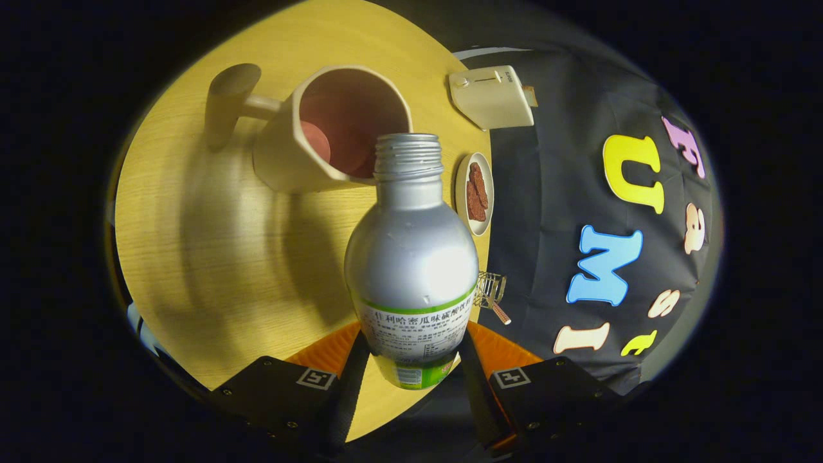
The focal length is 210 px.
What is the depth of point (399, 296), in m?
0.077
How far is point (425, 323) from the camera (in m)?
0.084
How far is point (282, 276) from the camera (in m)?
0.185
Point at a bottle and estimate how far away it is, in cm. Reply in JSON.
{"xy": [411, 257], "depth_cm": 7.5}
